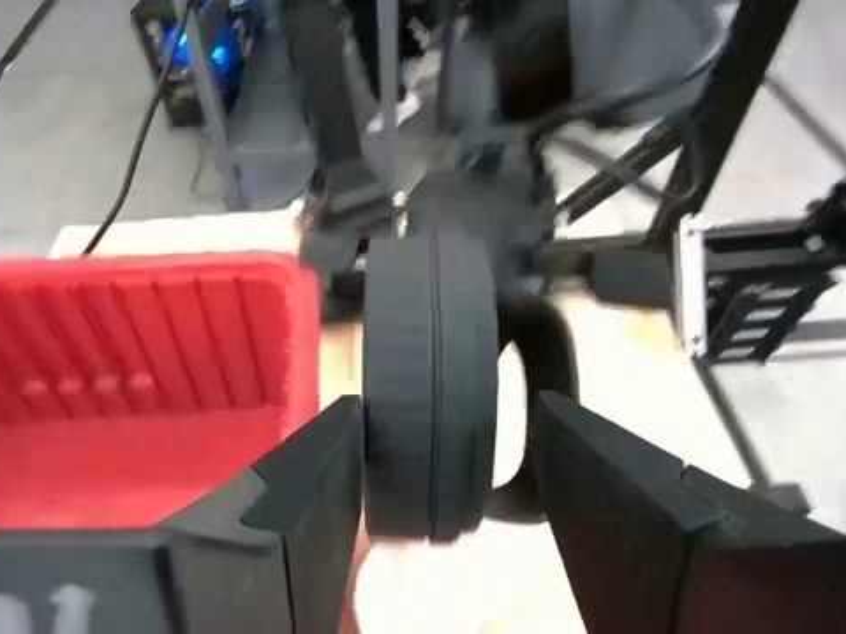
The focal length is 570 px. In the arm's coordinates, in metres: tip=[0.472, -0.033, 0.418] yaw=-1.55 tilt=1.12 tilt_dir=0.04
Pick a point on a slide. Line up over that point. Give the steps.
Slide: pixel (430, 397)
Spot straight below the gripper: (455, 421)
Error right in the image ≈ -0.004 m
Error up in the image ≈ 0.000 m
Image right, in the arm's axes = (cos(yaw), sin(yaw)) = (cos(-1.55), sin(-1.55)) = (0.021, -1.000)
Image up, in the arm's axes = (-sin(yaw), cos(yaw)) = (1.000, 0.021)
Move = error right · image right + error up · image up = -0.004 · (0.021, -1.000) + 0.000 · (1.000, 0.021) = (0.000, 0.004) m
Goal = tip + move = (0.472, -0.033) + (0.000, 0.004) = (0.472, -0.029) m
Length of the move = √(0.000² + 0.004²) = 0.004 m
Lined up before the move (within 0.02 m)? 0.004 < 0.02, so yes
